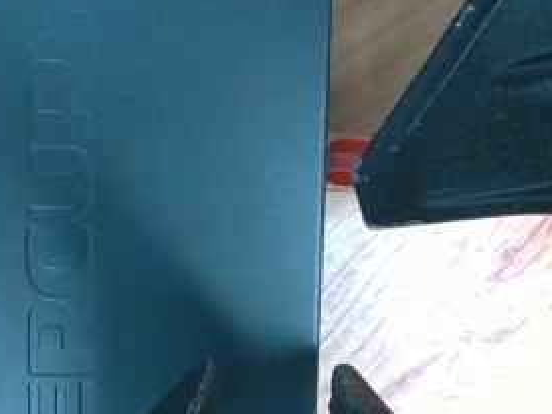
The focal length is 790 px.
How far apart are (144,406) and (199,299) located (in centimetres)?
2.3

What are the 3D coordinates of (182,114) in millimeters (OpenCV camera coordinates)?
(-17, -17, 148)

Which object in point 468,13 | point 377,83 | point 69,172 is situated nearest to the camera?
point 468,13

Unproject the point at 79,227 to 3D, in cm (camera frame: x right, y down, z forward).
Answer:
(-3.6, 0.4, 14.7)

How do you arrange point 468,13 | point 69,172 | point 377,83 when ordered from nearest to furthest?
point 468,13
point 69,172
point 377,83

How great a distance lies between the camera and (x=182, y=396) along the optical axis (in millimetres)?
118

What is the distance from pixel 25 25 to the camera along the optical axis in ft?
0.473

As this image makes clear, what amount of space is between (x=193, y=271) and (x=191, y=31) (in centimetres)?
4.4

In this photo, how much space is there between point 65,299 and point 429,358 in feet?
0.278

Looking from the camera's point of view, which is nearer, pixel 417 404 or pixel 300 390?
pixel 300 390

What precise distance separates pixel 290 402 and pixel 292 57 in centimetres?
6.6

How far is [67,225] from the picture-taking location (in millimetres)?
147

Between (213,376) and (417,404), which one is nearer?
(213,376)

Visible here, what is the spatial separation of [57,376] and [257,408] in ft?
0.127

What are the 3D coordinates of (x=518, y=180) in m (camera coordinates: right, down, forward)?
(0.040, -0.004, 0.132)

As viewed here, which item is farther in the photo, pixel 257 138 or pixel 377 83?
pixel 377 83

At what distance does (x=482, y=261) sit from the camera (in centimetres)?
18.3

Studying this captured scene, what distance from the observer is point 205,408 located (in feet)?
0.391

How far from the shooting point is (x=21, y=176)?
0.145m

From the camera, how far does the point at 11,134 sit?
0.145 meters

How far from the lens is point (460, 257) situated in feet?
0.597

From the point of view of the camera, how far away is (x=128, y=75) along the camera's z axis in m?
0.147

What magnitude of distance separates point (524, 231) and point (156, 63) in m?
0.093
